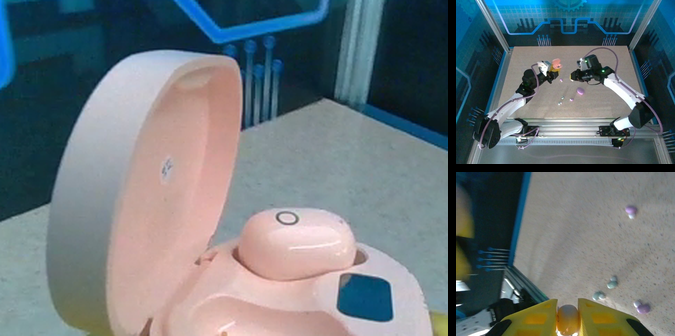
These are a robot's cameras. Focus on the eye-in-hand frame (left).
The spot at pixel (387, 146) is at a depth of 29.9 in.
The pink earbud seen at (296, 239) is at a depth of 3.4 in.
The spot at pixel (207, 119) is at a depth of 3.9 in.
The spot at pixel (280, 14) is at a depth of 29.2 in.
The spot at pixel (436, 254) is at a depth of 21.8 in.
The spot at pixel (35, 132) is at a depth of 22.9 in.
